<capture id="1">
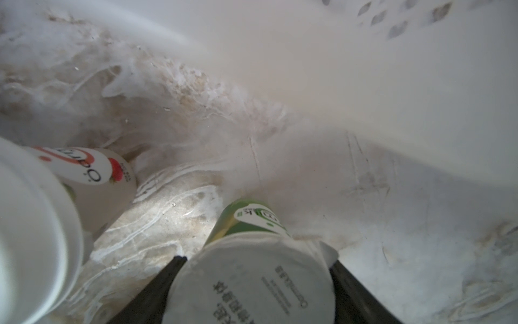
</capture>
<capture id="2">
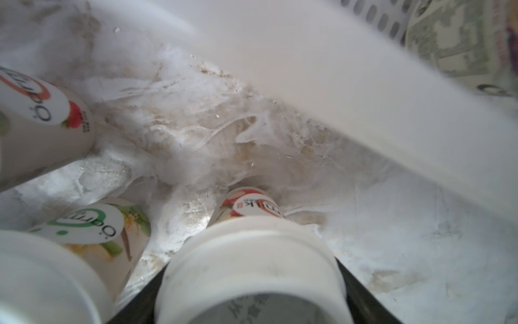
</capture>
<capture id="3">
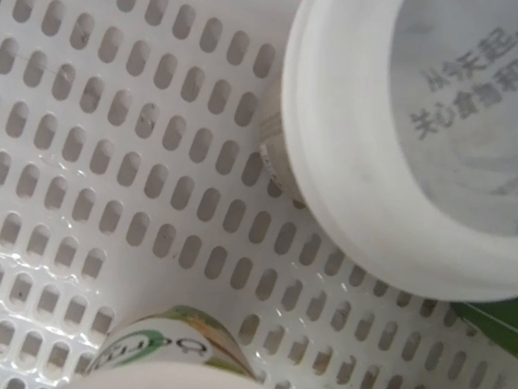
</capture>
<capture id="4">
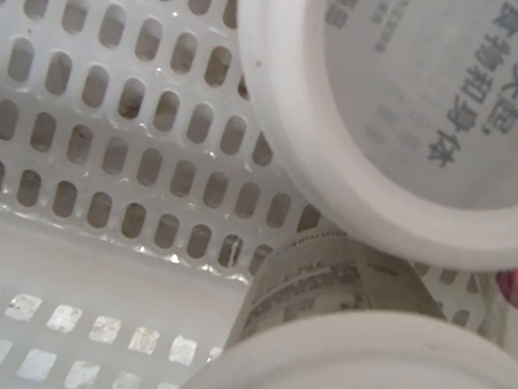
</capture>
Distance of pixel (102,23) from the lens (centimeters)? 15
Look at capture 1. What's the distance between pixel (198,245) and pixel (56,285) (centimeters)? 8
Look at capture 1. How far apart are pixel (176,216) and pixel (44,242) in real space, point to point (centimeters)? 8
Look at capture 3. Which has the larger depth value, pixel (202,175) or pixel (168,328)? pixel (202,175)
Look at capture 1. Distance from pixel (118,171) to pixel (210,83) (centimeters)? 8
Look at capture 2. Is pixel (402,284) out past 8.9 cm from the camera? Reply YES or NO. YES.
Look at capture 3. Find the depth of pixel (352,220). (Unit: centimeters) 8
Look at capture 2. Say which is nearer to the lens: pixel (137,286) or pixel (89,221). pixel (89,221)
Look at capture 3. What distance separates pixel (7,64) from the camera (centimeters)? 13
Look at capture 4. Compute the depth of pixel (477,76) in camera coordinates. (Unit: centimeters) 8
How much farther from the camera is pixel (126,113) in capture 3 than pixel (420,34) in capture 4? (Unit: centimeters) 7
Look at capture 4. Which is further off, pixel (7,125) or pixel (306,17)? pixel (7,125)
